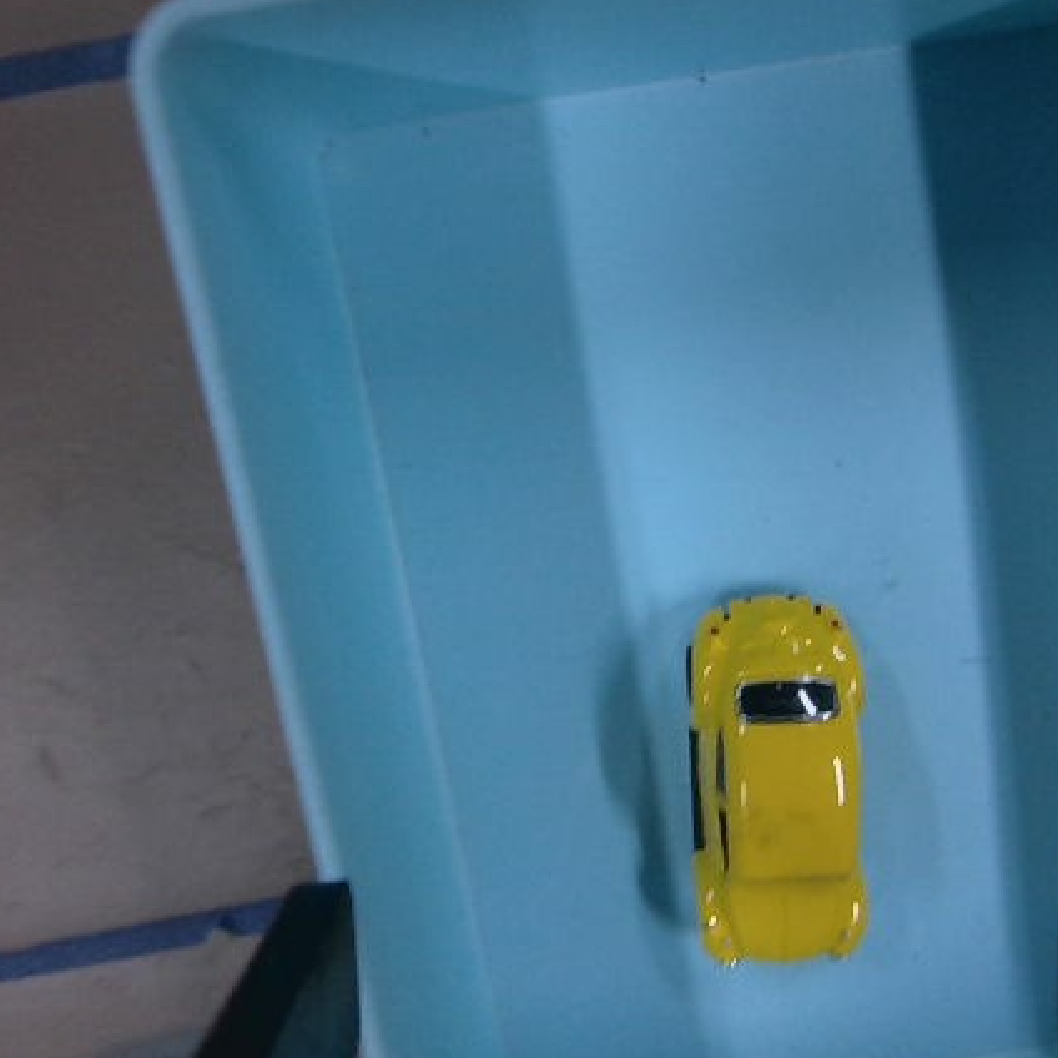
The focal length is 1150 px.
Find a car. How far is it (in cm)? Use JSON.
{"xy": [774, 660], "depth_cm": 29.8}
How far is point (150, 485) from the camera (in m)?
0.314
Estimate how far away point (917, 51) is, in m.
0.302
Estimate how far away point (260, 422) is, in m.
0.225
